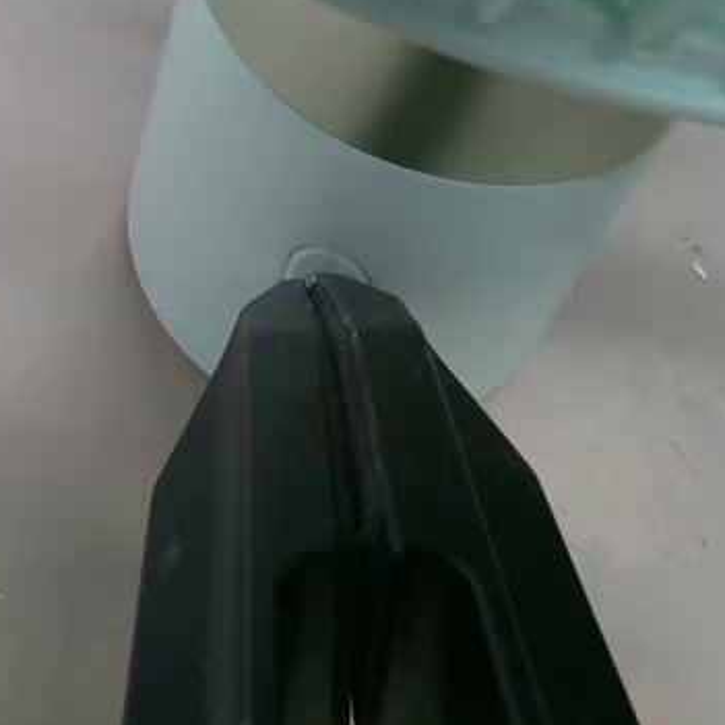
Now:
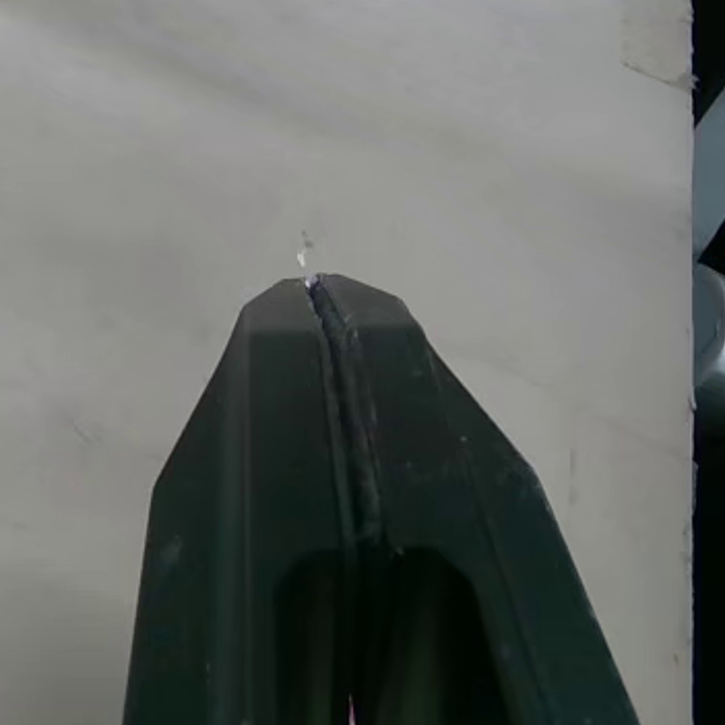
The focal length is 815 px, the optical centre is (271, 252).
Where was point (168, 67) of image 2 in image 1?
hidden
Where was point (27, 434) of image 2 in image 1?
hidden
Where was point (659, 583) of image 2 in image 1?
out of view
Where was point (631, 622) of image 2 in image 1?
out of view
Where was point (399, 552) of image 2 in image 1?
on the gripper
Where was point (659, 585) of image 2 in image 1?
out of view
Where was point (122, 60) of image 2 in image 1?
hidden
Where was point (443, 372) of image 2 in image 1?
on the gripper
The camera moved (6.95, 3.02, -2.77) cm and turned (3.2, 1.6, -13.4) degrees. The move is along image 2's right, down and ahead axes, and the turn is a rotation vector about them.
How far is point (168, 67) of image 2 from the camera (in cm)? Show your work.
In image 1: hidden, so can't triangulate
Depth ≈ 20.4 cm
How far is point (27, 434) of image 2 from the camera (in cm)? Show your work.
In image 1: hidden, so can't triangulate
Depth ≈ 14.6 cm
